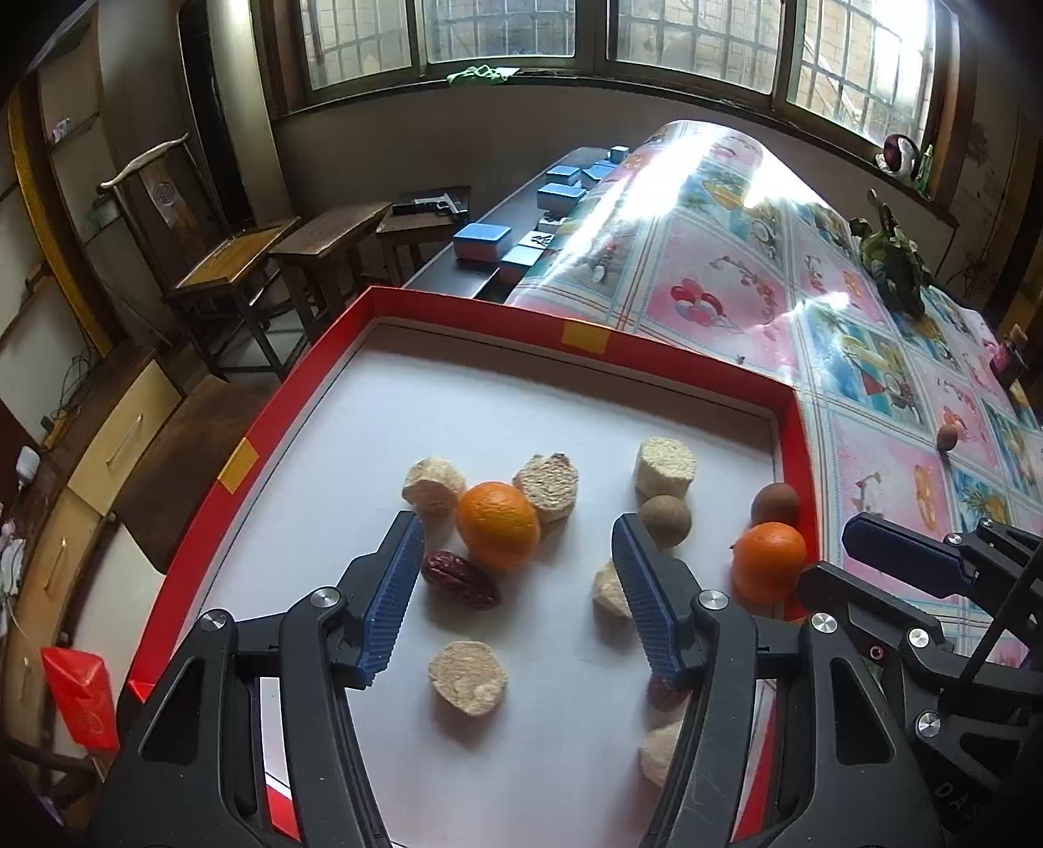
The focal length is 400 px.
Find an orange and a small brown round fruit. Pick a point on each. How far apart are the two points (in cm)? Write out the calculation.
Orange: at (497, 525), depth ≈ 13.2 cm
Small brown round fruit: at (776, 501), depth ≈ 15.0 cm
Difference in the image plane ≈ 12.2 cm
Depth difference = 15.0 − 13.2 = 1.8 cm
Distance = √(difference in the image plane² + depth difference²) = √(12.2² + 1.8²) = 12.3 cm
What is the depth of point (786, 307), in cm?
28.7
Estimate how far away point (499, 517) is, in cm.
13.3
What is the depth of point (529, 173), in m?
1.163
